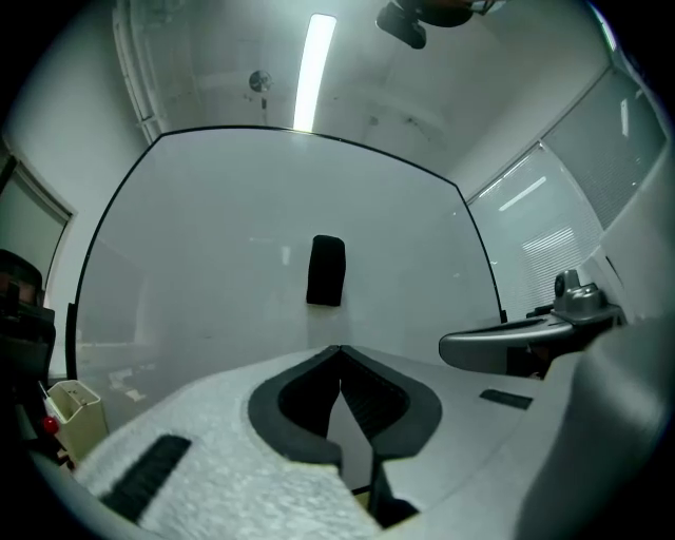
Q: what depth is the spot at pixel x=451, y=231 at
A: Approximately 436 millimeters.
Q: Give an estimate of the distance between the spot at pixel x=451, y=231 and the spot at pixel x=209, y=361.
A: Approximately 655 millimeters.
Q: quick check: the spot at pixel x=209, y=361 or the spot at pixel x=480, y=242 closer to cam?
A: The spot at pixel x=209, y=361.
Q: Quick check: how far is the spot at pixel x=375, y=233 from the spot at pixel x=296, y=184?
A: Approximately 202 millimeters.
Q: Is the distance from the camera to the spot at pixel x=355, y=150 smaller than the distance from the camera to the spot at pixel x=375, y=233?
A: No.
Q: Is the spot at pixel x=296, y=184 more than 150 millimeters from where the picture was taken?
A: Yes.
Q: Estimate the camera's range to the spot at pixel x=276, y=262.
A: Approximately 249 millimeters.
Q: Give the 3D distance separating the spot at pixel x=480, y=242 and the spot at pixel x=276, y=262.
A: Approximately 701 millimeters.
